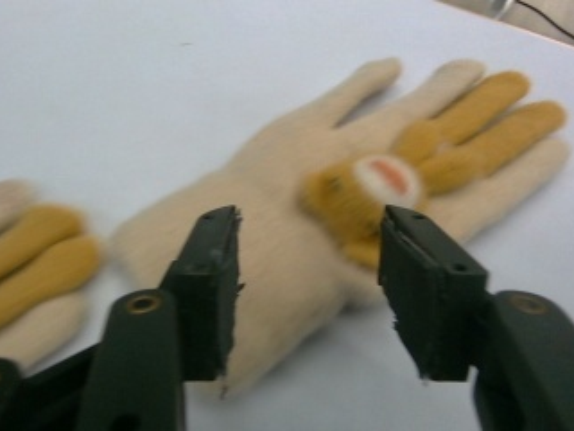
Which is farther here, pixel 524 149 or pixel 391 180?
pixel 524 149

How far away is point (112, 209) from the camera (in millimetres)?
161

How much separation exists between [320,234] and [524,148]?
10.4cm

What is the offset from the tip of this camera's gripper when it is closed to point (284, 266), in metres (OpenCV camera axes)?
(-0.007, 0.008, 0.000)

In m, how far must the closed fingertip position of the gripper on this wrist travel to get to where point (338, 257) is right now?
0.01

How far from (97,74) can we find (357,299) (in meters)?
0.18

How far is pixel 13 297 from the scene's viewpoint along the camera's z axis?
12.8 cm

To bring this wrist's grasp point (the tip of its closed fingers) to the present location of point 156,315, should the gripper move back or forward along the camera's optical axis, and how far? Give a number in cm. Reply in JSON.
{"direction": "back", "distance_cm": 4.8}

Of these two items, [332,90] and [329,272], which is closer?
[329,272]

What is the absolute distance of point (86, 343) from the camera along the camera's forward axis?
13.1cm

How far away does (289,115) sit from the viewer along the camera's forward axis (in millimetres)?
169

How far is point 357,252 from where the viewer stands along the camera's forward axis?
0.391 feet

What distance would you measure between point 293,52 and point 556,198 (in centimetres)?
15.0

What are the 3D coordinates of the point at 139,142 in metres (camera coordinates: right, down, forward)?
(-0.069, -0.034, 0.181)

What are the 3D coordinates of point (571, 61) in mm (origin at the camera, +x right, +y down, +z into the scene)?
(163, -88, 225)

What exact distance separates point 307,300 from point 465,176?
0.08 metres

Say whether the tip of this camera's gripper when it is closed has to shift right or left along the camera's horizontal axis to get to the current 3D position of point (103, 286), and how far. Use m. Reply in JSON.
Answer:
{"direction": "left", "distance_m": 0.074}

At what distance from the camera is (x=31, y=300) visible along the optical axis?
0.424ft

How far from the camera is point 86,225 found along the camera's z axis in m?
0.16

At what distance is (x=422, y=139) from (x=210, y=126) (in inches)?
3.81

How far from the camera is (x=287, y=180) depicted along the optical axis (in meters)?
0.15

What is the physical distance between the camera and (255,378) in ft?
0.39

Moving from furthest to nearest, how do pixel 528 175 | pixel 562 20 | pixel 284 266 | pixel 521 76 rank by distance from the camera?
pixel 562 20 > pixel 521 76 > pixel 528 175 > pixel 284 266

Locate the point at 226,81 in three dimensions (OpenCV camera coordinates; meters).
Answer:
(-0.032, -0.071, 0.205)

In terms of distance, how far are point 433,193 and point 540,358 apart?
3.93 inches

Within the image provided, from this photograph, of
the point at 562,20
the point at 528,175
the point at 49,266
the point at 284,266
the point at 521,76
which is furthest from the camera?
the point at 562,20
